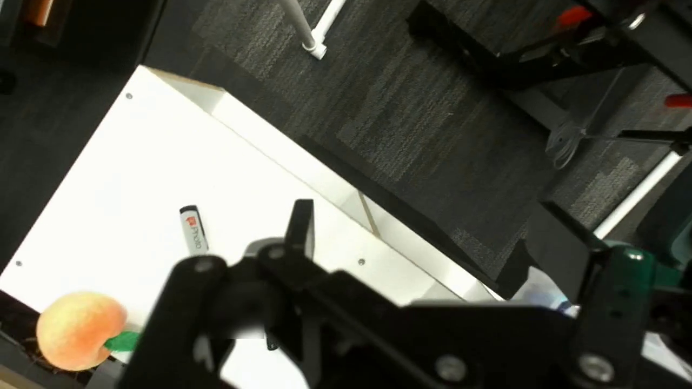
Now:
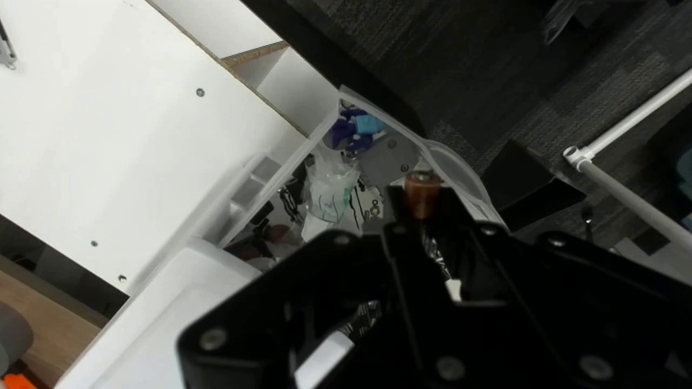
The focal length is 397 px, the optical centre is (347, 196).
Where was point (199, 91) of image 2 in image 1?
[360, 260]
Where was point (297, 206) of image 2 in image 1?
hidden
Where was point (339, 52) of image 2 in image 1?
[366, 179]
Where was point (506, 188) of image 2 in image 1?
hidden
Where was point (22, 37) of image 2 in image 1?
[218, 232]
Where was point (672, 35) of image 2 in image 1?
[635, 143]
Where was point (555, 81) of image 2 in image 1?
[549, 186]
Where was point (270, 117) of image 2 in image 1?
[417, 275]
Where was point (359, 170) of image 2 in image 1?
hidden
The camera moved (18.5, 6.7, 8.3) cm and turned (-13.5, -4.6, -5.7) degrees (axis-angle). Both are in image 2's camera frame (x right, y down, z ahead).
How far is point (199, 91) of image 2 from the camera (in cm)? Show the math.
Same point in image 1: (360, 260)
Lens distortion: small
Without the rotation = (360, 260) rotated by (13.5, 4.6, 5.7) degrees = (390, 169)
Disparity in x = 390 - 199 = 191 px
Pixels from centre = 390 - 347 = 43 px
Depth = (focal length * move right - pixels from centre * move ahead) / disparity = (397 * 18.5 - 43 * 8.3) / 191 = (7344.5 - 356.9) / 191 = 6987.6 / 191 = 36.6 cm
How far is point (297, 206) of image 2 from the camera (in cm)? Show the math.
Same point in image 1: hidden, so can't triangulate
Depth by eye ≈ 26.8 cm
